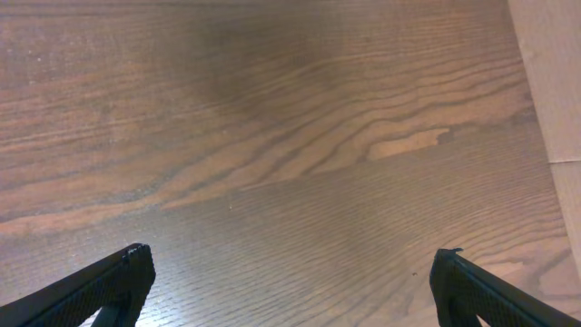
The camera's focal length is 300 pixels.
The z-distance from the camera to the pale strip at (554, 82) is 39 centimeters.
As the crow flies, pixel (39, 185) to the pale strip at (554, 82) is 61 centimeters.
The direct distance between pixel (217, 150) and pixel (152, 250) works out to 11 centimeters.
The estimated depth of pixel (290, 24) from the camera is 33 centimeters.
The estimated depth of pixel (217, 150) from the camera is 30 centimeters.
